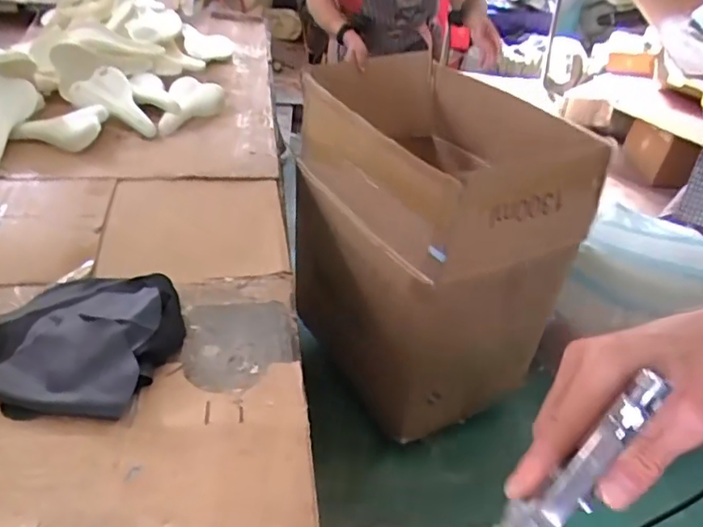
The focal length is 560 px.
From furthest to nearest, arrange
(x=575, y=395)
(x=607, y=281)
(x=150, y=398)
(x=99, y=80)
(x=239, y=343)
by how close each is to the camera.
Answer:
(x=607, y=281) → (x=99, y=80) → (x=239, y=343) → (x=150, y=398) → (x=575, y=395)

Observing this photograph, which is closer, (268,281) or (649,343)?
(649,343)

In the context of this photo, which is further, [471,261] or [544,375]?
[544,375]

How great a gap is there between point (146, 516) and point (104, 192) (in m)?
0.84

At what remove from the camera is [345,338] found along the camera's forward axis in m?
1.73

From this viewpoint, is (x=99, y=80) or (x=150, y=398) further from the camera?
(x=99, y=80)

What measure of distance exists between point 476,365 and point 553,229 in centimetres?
42.0

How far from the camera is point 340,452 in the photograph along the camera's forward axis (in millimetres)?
1598

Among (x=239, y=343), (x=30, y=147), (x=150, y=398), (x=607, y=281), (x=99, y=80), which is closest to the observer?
(x=150, y=398)

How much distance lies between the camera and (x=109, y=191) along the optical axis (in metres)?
1.30

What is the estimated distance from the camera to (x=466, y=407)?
1624mm

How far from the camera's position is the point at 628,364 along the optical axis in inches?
11.71

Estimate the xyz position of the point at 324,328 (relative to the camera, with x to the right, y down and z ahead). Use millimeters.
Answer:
(-86, 212, 1830)

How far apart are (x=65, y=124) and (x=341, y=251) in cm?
76.7

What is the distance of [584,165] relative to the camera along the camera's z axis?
4.213ft

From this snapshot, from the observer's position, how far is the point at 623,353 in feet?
0.99

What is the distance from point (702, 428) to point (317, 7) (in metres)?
1.87

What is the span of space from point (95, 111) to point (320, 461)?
1116mm

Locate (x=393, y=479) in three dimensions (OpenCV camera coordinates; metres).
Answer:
(0.120, 0.612, 1.586)

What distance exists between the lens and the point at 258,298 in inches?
41.42

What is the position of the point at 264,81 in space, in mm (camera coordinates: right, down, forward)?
(-299, -633, 1953)

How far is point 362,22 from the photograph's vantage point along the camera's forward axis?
6.149 feet

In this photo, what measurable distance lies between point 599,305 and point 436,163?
72.9cm
